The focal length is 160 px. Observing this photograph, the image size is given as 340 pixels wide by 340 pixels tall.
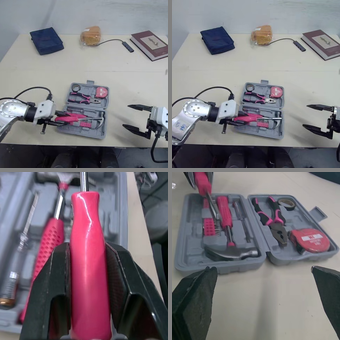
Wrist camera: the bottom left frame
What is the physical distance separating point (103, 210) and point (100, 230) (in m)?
0.097

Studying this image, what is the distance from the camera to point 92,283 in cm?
7.4

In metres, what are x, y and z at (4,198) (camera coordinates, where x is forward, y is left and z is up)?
(0.165, 0.086, 0.063)

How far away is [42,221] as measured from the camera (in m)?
0.156

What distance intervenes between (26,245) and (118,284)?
0.119 metres

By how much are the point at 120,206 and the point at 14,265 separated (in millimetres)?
125

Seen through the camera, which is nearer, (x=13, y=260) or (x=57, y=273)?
(x=57, y=273)

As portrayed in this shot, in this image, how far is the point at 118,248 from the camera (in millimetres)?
81

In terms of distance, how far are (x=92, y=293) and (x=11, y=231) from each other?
0.368 ft

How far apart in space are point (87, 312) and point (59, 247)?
37 millimetres

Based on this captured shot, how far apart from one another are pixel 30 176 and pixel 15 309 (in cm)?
14.7

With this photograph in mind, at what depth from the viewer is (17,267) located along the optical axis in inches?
5.73

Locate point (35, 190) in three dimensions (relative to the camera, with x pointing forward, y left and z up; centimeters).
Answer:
(17.8, 5.7, 7.6)

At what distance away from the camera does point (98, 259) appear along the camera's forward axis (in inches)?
3.16

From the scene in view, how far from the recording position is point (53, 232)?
150 mm

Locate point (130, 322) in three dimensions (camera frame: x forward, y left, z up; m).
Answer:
(0.064, -0.019, -0.027)

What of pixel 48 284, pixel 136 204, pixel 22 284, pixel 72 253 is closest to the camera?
pixel 48 284

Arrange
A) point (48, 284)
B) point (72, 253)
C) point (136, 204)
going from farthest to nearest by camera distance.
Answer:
point (136, 204), point (72, 253), point (48, 284)

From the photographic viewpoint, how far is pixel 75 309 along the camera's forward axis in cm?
7.3

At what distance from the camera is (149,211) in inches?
15.45

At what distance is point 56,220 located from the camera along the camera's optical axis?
157 mm

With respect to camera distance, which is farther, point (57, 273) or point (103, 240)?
point (103, 240)

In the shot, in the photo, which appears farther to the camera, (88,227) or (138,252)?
(138,252)
